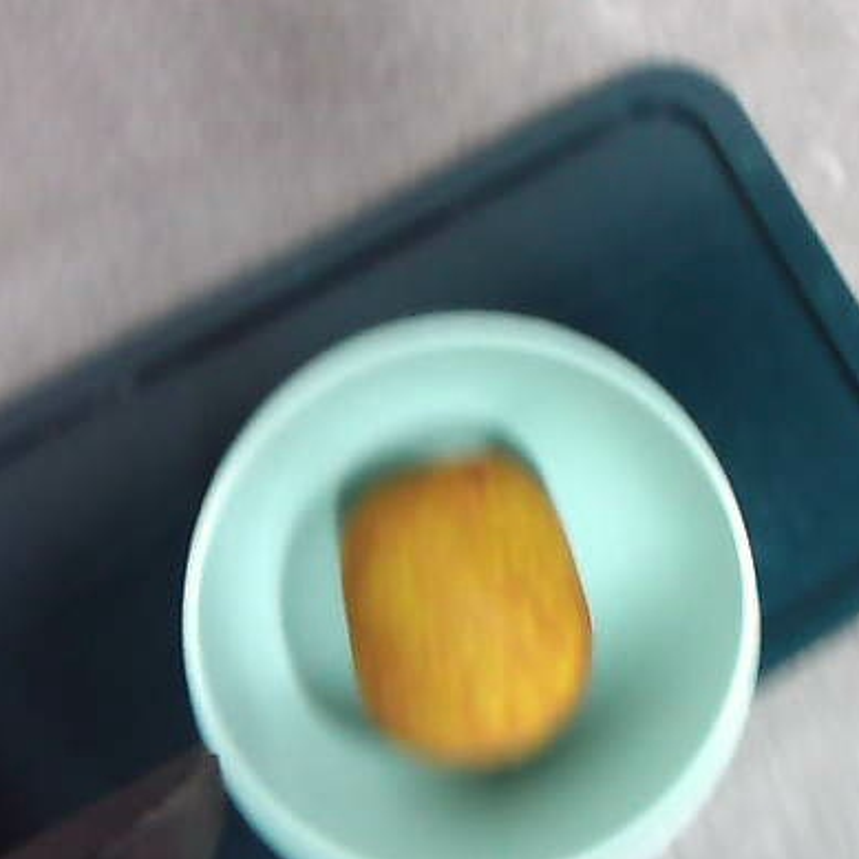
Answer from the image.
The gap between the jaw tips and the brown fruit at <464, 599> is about 10.4 cm.
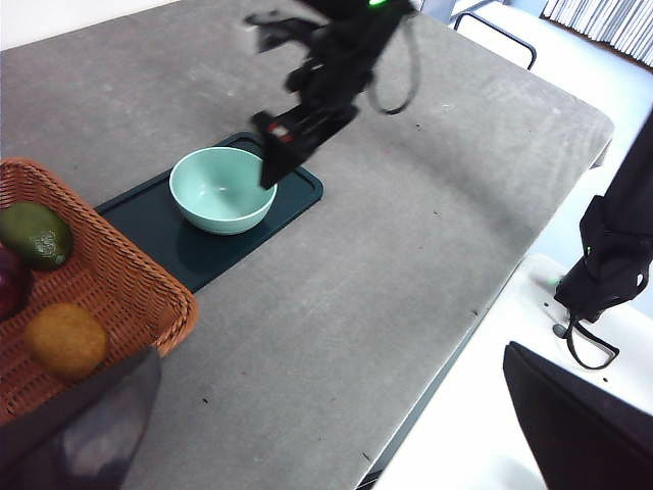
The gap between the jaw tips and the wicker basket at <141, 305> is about 38.7 cm.
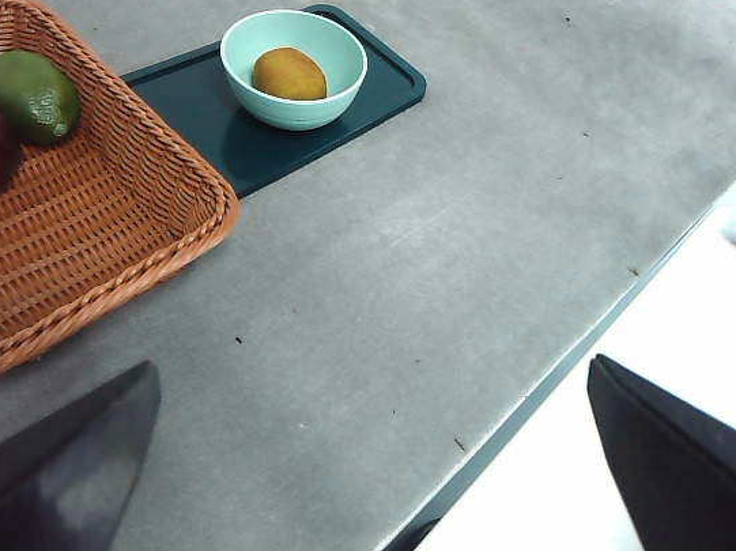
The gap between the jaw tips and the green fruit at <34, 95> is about 40.8 cm.
